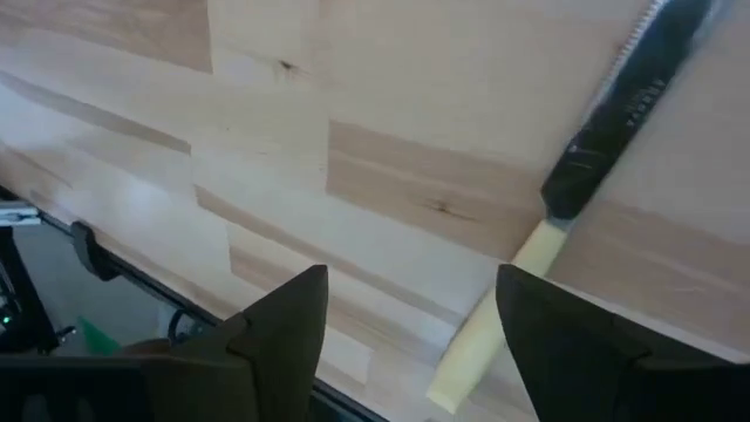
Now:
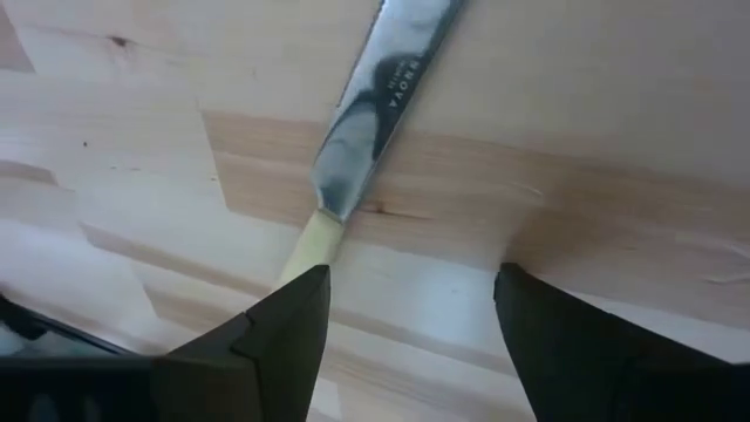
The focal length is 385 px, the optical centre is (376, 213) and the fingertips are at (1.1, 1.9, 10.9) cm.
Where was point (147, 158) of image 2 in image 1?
[276, 144]
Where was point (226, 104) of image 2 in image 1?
[352, 116]
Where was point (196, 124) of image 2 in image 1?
[322, 129]
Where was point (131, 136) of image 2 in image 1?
[269, 127]
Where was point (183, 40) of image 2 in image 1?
[334, 71]
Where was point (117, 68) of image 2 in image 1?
[278, 83]
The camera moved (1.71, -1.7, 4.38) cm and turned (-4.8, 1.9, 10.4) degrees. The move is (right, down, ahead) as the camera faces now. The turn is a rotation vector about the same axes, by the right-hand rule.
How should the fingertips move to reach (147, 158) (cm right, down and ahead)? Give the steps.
Match in image 1: (276, 144)
Lens distortion: small
With the camera's turn undone = (276, 144) rotated by (4.8, -1.9, -10.4) degrees = (246, 131)
Disparity in x = 246 - 147 = 99 px
Pixels from centre = 246 - 376 = -130 px
Depth = (focal length * move right - pixels from centre * move ahead) / disparity = (385 * 1.71 - (-130) * 4.38) / 99 = (658.35 - (-569.4)) / 99 = 1227.75 / 99 = 12.4 cm
Right of the camera = (x - centre x) * depth / focal length = (147 - 376) * 12.4 / 385 = -7.4 cm
Down from the camera = (y - centre y) * depth / focal length = (158 - 213) * 12.4 / 385 = -1.8 cm
From the fingertips = (right, down, depth) - fingertips = (-7.4, -1.8, 12.4) - (1.1, 1.9, 10.9) = (-8.5, -3.7, 1.5) cm
Would closing now pinch that exact spot? no
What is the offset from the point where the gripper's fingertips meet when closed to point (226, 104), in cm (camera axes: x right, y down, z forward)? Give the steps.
Match in image 1: (352, 116)
Lens distortion: small
With the camera's turn undone = (352, 116) rotated by (4.8, -1.9, -10.4) degrees = (318, 88)
Disparity in x = 318 - 226 = 92 px
Pixels from centre = 318 - 376 = -58 px
Depth = (focal length * move right - pixels from centre * move ahead) / disparity = (385 * 1.71 - (-58) * 4.38) / 92 = (658.35 - (-254.04)) / 92 = 912.39 / 92 = 9.9 cm
Right of the camera = (x - centre x) * depth / focal length = (226 - 376) * 9.9 / 385 = -3.9 cm
Down from the camera = (y - centre y) * depth / focal length = (104 - 213) * 9.9 / 385 = -2.8 cm
From the fingertips = (right, down, depth) - fingertips = (-3.9, -2.8, 9.9) - (1.1, 1.9, 10.9) = (-5.0, -4.7, -1.0) cm
Would closing now pinch that exact spot? no
